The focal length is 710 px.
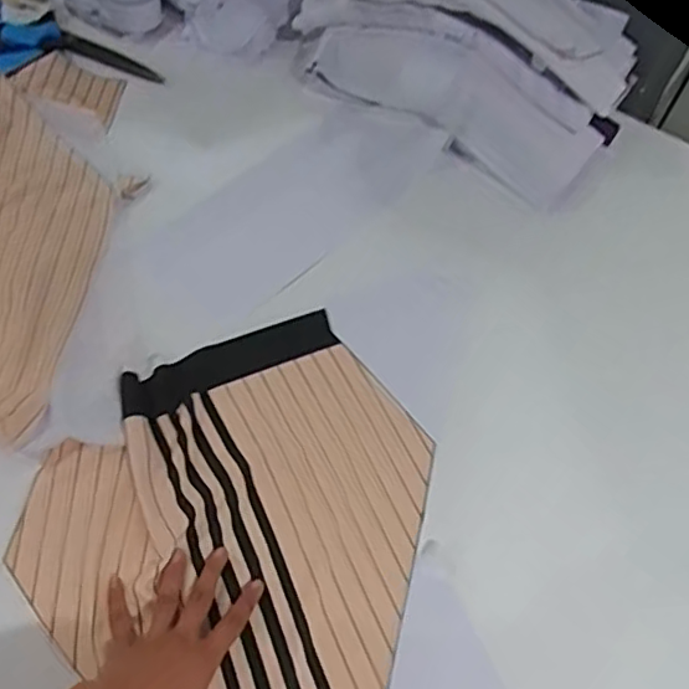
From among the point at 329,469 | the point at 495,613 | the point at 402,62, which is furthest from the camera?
the point at 402,62

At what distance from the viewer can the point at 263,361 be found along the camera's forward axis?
731mm

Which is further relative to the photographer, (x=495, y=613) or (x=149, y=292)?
(x=149, y=292)

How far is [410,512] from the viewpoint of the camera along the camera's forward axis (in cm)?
66.0

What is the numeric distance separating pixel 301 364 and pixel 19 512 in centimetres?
30.3

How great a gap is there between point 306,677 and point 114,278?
0.44 m

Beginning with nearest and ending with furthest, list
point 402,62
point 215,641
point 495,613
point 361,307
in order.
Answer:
point 215,641, point 495,613, point 361,307, point 402,62

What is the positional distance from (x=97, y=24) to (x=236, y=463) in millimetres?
762

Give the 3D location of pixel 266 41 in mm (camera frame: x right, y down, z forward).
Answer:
(-117, -446, 1080)

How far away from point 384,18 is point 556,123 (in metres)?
0.27

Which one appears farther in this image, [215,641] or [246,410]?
[246,410]

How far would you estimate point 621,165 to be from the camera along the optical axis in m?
0.98

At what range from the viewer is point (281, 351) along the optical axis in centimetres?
74.1

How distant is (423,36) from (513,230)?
0.29 meters

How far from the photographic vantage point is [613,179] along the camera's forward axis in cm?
96.9

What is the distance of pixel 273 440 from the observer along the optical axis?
684 mm

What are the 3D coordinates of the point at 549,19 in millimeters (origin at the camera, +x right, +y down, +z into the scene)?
(253, -403, 934)

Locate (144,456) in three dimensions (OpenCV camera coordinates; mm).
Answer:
(-185, 104, 647)

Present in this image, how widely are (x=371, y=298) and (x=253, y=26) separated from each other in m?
0.55

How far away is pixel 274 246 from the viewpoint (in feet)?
2.71

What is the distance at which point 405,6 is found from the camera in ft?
3.21

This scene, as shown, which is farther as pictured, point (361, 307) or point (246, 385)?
point (361, 307)

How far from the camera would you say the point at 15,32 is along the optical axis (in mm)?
1048
